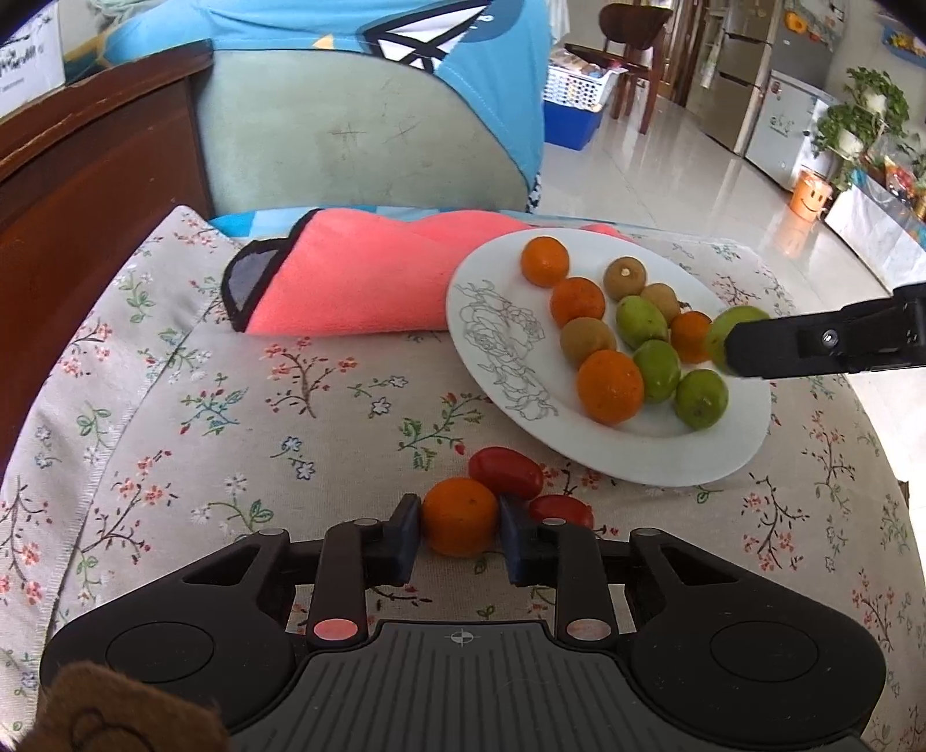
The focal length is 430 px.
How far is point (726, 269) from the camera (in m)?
0.343
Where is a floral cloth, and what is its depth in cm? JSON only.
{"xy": [304, 434], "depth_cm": 19.1}
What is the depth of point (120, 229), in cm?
21.5
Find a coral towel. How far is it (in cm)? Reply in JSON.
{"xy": [348, 270], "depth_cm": 23.5}
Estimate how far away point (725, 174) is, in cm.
174.6
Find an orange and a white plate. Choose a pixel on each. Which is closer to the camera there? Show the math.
Orange: at (609, 382), depth ~ 18.7 cm
White plate: at (503, 330), depth ~ 22.6 cm
Comparison: 18.7 < 22.6
Closer to the camera: orange
